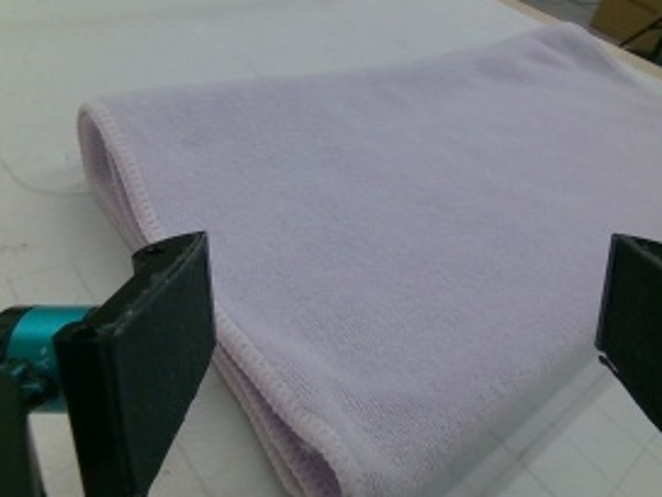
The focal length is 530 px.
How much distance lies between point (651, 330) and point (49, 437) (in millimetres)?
145

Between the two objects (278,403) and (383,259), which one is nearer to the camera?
(278,403)

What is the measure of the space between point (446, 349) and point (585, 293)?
0.071 metres

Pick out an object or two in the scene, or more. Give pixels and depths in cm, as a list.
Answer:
- towel (424,191): 22.7 cm

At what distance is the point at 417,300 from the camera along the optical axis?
0.589 feet

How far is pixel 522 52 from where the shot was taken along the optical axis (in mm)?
357

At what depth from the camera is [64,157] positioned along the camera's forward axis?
233mm

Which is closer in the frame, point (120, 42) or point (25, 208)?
point (25, 208)

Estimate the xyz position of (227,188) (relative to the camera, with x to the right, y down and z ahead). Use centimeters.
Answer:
(-3.8, -2.2, 20.0)

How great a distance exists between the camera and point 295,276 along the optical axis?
17.9 cm

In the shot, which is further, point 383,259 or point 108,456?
point 383,259

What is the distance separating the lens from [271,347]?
0.494 ft

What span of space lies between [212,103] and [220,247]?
0.253ft

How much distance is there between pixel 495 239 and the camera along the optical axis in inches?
8.35

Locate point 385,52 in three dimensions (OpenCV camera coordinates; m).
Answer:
(0.040, -0.141, 0.376)

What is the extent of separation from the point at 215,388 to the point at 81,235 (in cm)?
8.4

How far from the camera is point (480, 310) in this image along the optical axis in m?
0.181

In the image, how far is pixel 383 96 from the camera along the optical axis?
0.893 feet
